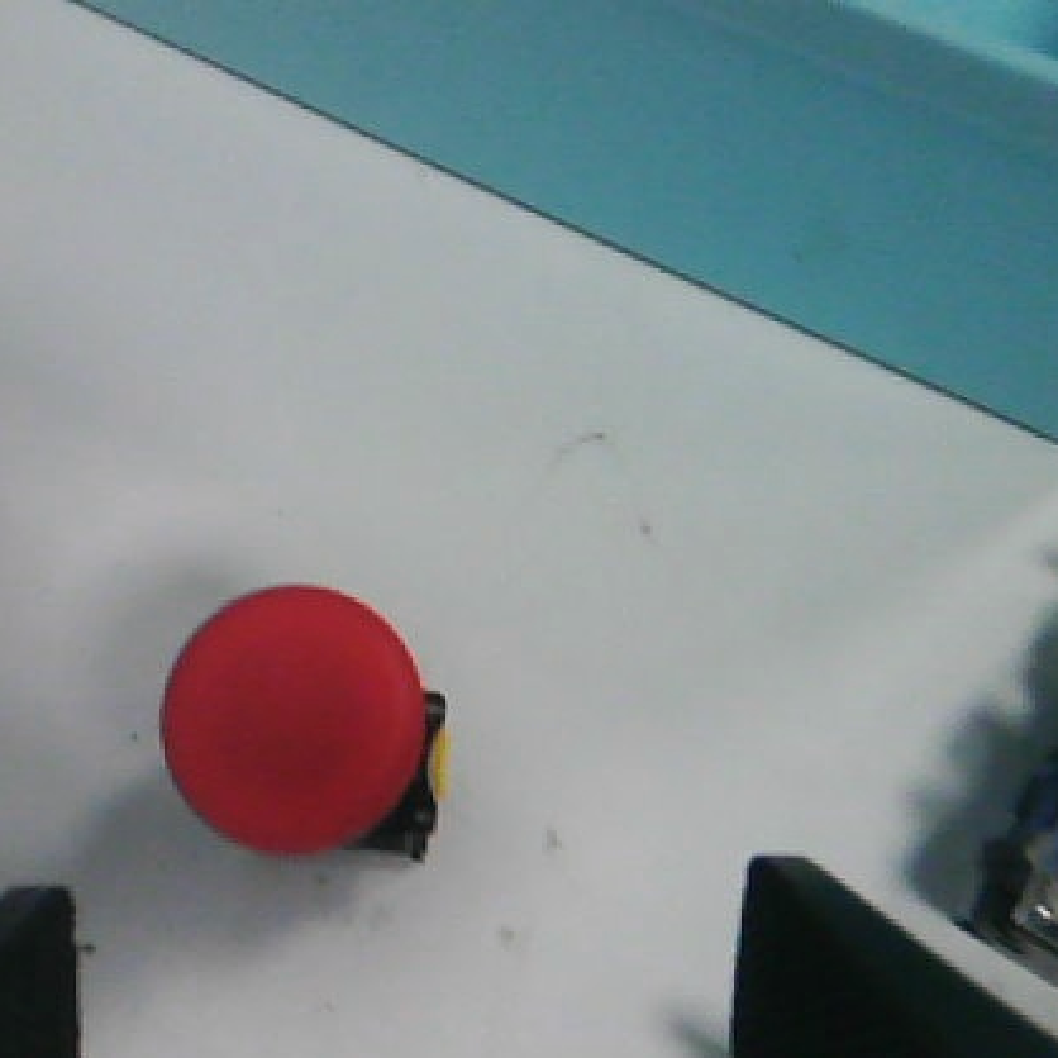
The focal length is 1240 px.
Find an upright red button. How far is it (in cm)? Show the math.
Pixel: (294, 722)
Endpoints: (301, 854), (306, 586)
Span in pixels = √((306 - 301)² + (854 - 586)²) = 268 px
Real span ≈ 4.0 cm
Depth = focal length × real span / span in pixels = 1240 × 4.0 / 268 = 18.5 cm
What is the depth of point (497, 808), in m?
0.252
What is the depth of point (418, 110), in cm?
27.0
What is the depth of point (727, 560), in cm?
26.3
